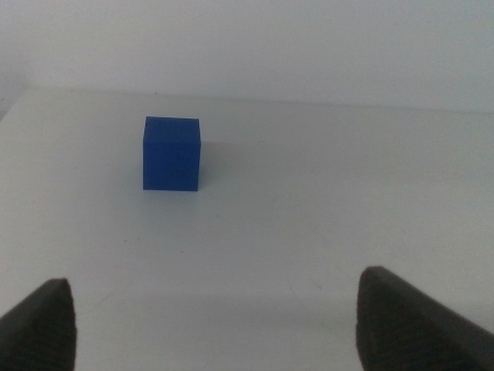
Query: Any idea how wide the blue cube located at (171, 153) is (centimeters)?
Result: ~5.1 cm.
